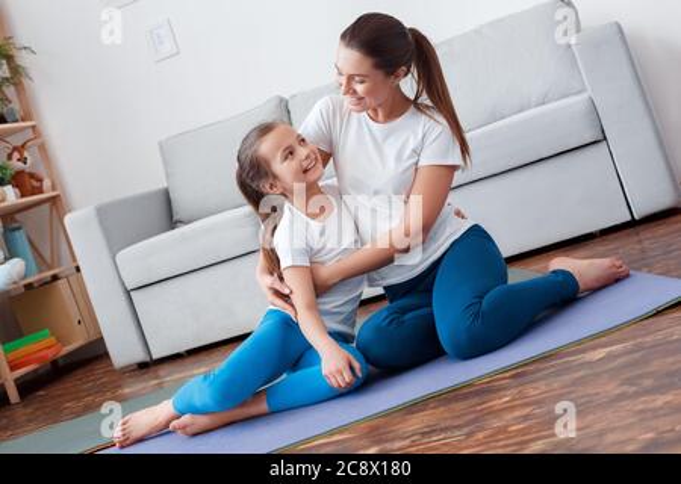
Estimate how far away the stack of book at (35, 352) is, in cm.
349.4
